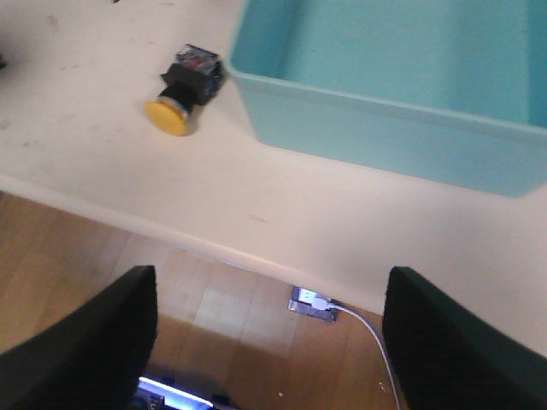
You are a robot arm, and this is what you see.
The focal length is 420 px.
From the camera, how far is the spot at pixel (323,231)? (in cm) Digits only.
33.1
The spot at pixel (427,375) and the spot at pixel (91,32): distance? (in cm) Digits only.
43.1
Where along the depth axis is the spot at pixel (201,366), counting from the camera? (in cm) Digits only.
98.7
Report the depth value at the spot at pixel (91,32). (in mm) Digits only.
413
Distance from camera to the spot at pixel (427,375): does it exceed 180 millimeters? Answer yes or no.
No
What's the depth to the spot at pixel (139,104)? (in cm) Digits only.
38.3
